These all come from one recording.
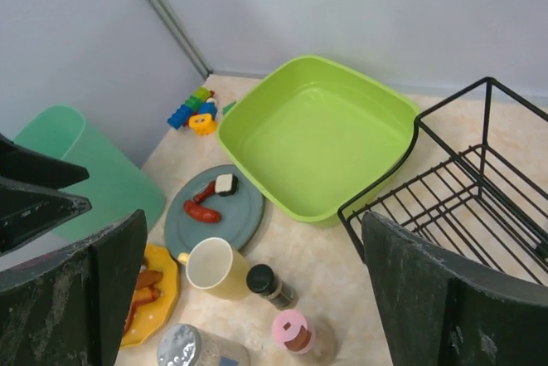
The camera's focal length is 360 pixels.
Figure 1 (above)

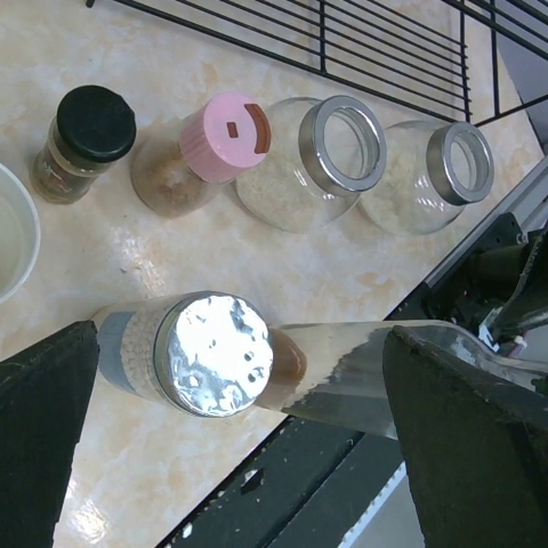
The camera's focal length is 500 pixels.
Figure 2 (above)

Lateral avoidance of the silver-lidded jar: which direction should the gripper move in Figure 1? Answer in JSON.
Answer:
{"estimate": "right"}
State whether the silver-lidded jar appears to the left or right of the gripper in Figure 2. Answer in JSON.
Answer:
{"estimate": "left"}
